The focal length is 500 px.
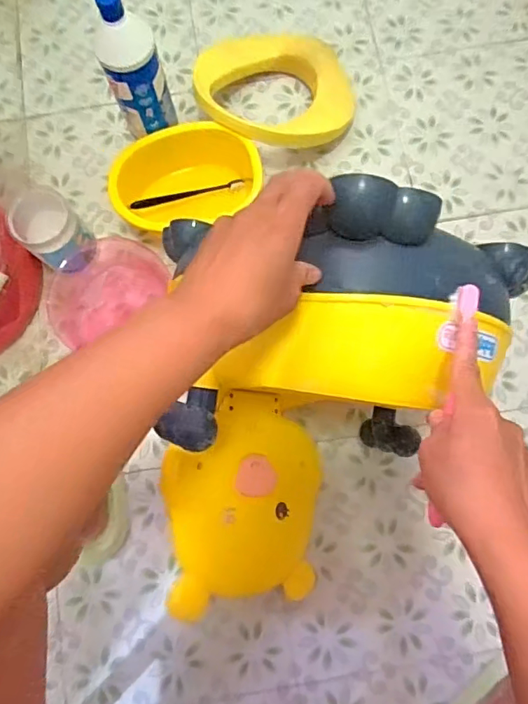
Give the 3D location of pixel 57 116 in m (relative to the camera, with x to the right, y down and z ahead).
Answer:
(-0.345, -0.393, 0.842)

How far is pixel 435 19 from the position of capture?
2.884 ft

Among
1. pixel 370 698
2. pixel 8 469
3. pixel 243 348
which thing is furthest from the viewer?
pixel 370 698

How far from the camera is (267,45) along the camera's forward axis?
2.556ft

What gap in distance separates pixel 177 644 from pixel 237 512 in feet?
0.758

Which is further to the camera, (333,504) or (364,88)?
(364,88)

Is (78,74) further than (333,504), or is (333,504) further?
(78,74)

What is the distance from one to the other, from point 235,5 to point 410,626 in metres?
1.027

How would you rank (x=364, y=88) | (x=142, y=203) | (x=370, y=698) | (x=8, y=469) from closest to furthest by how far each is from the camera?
1. (x=8, y=469)
2. (x=370, y=698)
3. (x=142, y=203)
4. (x=364, y=88)

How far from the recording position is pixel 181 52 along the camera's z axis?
2.799 ft

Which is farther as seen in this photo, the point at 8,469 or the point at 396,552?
the point at 396,552

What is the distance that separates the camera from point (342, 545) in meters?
0.688

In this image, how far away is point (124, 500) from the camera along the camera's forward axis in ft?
2.282

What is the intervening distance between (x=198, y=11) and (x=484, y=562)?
953mm

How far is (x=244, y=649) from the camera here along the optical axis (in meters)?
0.666

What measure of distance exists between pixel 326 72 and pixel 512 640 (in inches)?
31.37

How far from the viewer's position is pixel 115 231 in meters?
0.793

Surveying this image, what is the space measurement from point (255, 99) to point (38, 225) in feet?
1.342

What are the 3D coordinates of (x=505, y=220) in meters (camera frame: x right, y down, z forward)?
(0.379, -0.208, 0.793)

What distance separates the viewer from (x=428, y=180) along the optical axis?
0.803 m

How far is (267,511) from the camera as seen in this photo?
2.029ft

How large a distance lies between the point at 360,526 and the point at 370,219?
1.540ft

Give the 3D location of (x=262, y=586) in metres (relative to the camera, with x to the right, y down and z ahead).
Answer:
(-0.002, 0.285, 0.611)
